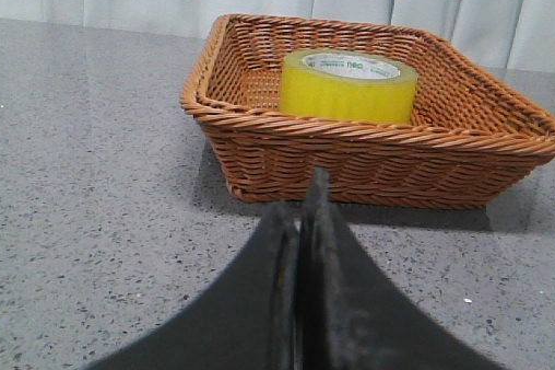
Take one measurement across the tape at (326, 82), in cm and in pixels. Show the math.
Physical size ≈ 10.6 cm
Edges: (281, 79), (414, 92)
Size in pixels = √((414 − 281)² + (92 − 79)²) = 134 px
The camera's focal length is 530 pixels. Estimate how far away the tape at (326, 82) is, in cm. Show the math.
Distance = focal length × physical size ÷ size in pixels = 530 × 10.6 ÷ 134 = 41.9 cm
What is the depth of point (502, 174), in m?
0.329
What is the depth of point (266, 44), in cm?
59.9
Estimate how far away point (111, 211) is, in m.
0.312
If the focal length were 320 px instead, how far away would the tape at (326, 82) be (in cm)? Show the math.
Distance = focal length × physical size ÷ size in pixels = 320 × 10.6 ÷ 134 = 25.3 cm
